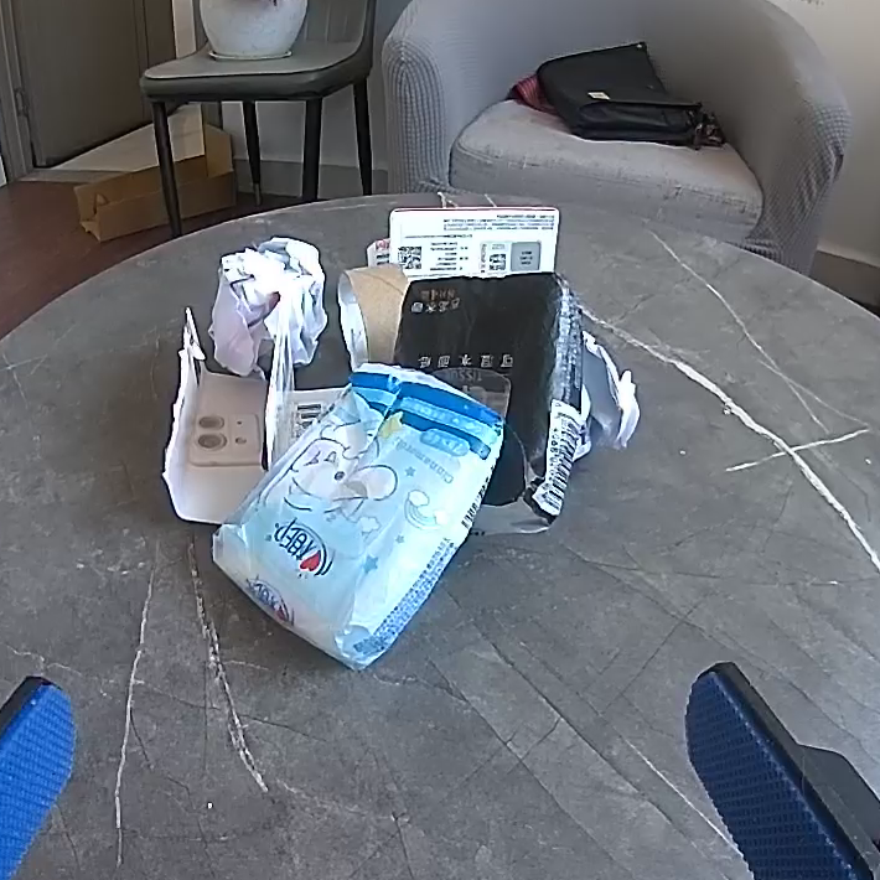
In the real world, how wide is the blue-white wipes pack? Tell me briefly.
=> Maybe 7.6 cm.
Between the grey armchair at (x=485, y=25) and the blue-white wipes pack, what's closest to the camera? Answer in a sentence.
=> I'd say the blue-white wipes pack.
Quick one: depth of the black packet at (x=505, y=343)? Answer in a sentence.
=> It's about 21.3 cm away.
